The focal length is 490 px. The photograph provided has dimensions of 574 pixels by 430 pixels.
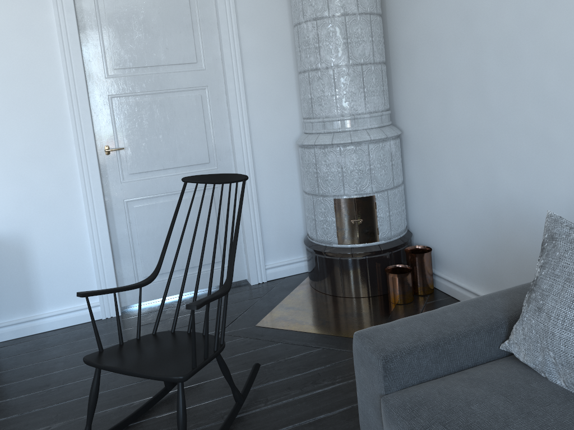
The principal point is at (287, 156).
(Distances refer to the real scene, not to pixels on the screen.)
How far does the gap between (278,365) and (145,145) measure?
1.73 metres

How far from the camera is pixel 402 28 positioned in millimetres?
3237

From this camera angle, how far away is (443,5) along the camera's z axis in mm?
2825

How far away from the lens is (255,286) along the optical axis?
3.62 m

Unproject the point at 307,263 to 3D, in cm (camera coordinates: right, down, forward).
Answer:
(15, 78, 358)

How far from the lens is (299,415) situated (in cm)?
210

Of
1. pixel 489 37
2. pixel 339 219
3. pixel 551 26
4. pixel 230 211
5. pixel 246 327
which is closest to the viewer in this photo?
pixel 551 26

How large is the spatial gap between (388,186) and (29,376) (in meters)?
2.35

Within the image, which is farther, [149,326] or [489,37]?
[149,326]

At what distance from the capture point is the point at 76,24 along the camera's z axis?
3.14 m

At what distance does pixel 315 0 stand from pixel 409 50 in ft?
2.26

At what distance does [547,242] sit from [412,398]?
2.25 ft

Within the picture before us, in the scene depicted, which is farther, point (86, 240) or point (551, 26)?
point (86, 240)

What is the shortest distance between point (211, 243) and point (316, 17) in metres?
1.76

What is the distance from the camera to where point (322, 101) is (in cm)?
320

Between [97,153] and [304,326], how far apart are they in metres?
1.77

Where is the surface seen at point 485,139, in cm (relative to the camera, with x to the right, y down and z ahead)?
(107, -9, 265)

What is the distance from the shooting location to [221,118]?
141 inches

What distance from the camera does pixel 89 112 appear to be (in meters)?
3.21

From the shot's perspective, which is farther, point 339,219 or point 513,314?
point 339,219

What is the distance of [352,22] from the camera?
3.10 m

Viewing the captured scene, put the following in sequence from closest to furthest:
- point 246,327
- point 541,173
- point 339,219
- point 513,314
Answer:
point 513,314, point 541,173, point 246,327, point 339,219

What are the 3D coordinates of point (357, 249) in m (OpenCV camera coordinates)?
(0.46, 0.61, 3.20)
